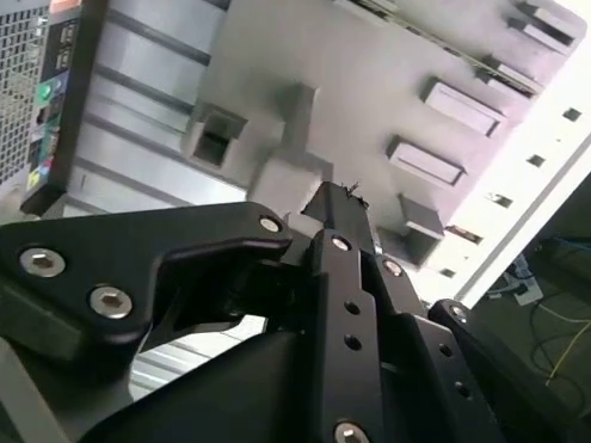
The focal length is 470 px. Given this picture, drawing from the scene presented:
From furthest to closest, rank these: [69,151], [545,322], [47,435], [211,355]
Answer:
[545,322] → [211,355] → [69,151] → [47,435]

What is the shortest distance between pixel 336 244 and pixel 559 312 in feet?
5.211

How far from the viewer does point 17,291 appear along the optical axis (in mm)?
67

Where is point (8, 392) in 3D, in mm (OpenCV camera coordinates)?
(-43, 26, 71)

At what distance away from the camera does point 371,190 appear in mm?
369

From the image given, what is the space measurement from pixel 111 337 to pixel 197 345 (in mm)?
426

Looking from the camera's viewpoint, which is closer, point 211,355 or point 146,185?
point 146,185

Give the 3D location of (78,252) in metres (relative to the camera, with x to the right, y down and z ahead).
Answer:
(-0.036, 0.005, 0.078)

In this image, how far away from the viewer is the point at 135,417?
60 millimetres

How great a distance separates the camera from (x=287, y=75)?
1.078ft

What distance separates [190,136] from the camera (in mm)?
322

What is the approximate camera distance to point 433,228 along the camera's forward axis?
0.345 meters

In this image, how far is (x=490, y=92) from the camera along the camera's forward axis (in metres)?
0.324

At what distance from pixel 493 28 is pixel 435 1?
43 mm

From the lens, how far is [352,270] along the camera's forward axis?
0.359ft

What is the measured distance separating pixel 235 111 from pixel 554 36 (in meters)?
0.212
